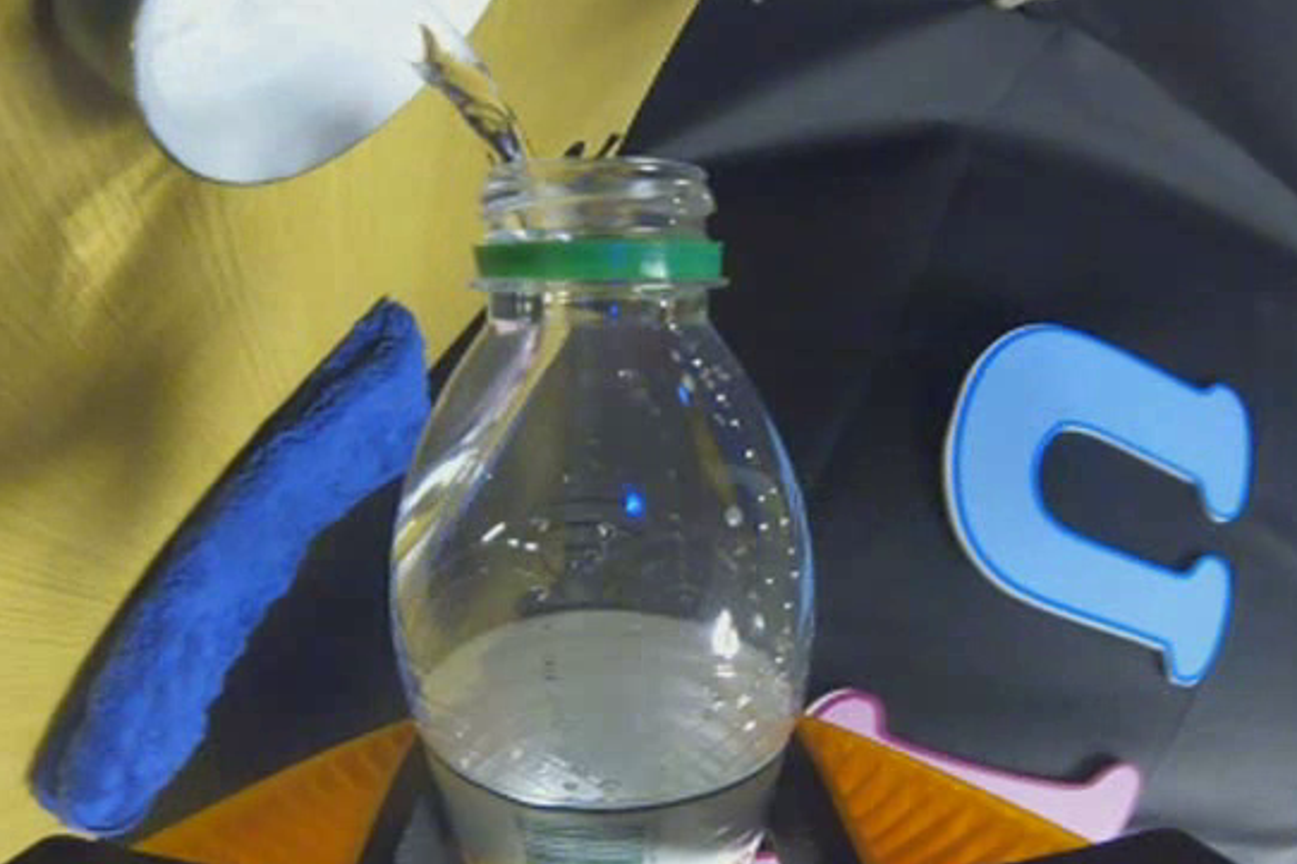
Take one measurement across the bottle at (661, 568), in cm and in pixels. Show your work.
Physical span: about 6.3 cm
Edges: (393, 568), (812, 568)
Apparent span = 812 - 393 = 419 px
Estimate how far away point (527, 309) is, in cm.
9.8
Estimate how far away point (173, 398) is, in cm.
19.8
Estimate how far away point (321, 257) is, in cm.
23.5
